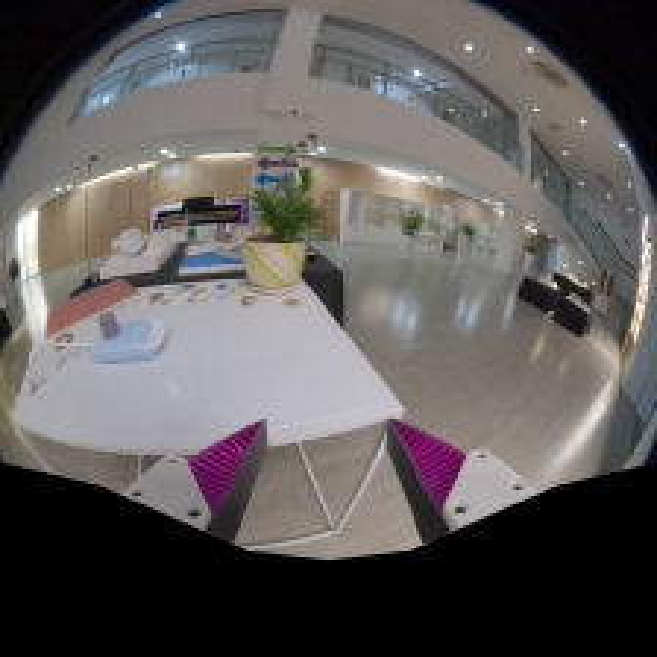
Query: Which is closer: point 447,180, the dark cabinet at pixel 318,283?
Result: The dark cabinet at pixel 318,283.
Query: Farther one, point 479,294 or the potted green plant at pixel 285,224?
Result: Point 479,294.
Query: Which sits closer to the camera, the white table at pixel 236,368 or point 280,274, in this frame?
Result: The white table at pixel 236,368.
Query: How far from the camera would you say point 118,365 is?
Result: Around 34.8 centimetres.
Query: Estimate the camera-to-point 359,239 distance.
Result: Around 584.5 centimetres.
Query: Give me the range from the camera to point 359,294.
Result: Around 308.8 centimetres.
